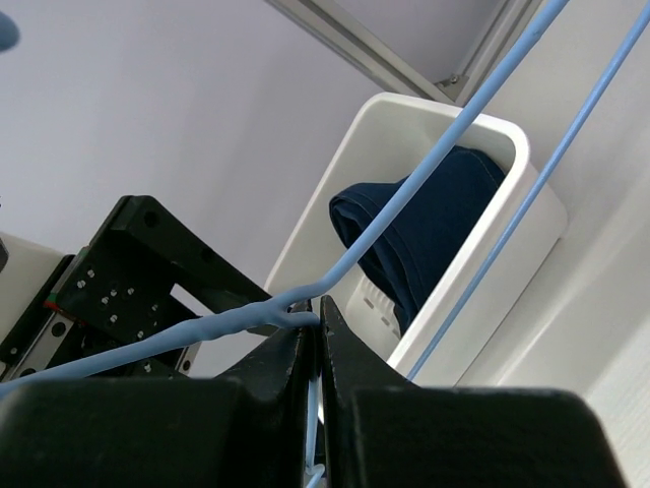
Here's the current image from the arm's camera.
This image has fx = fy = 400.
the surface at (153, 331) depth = 0.192 m.
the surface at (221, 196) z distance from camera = 0.638 m.
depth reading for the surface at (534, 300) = 0.451 m.
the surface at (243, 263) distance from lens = 0.717 m.
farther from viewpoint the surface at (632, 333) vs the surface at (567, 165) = The surface at (567, 165).
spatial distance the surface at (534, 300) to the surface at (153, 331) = 0.414 m.
